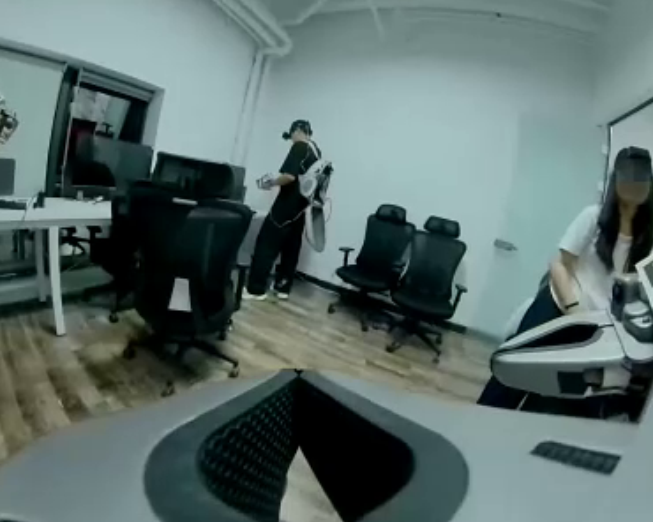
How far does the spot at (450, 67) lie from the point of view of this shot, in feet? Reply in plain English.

It's 7.5 feet away.

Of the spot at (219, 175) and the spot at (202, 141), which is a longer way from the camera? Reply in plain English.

That would be the spot at (202, 141).

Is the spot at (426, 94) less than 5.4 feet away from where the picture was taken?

No

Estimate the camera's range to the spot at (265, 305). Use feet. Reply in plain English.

Estimated at 7.9 feet.

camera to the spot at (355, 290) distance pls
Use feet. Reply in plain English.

10.1 feet from the camera.

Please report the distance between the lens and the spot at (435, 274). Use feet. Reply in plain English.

8.1 feet.

